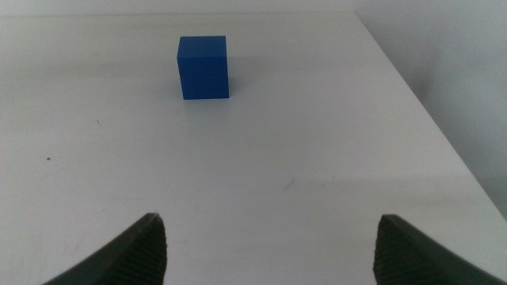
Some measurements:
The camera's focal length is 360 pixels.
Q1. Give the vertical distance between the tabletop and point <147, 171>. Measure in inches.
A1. Its height is 0.0 inches.

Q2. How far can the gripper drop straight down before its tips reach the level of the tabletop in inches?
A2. I'd estimate 4.4 inches.

